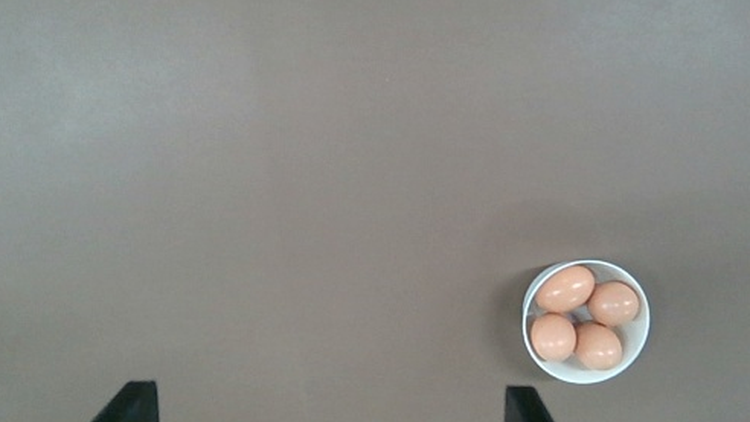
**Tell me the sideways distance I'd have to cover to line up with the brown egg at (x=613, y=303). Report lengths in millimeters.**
right 232 millimeters

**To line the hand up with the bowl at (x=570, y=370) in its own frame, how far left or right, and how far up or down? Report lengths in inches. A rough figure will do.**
right 8 inches, down 6 inches

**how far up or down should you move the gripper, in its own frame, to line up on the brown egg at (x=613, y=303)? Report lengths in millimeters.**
down 93 millimeters

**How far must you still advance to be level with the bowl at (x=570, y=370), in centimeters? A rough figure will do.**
36 centimeters

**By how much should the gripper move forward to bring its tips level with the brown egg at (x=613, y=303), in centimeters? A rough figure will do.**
36 centimeters

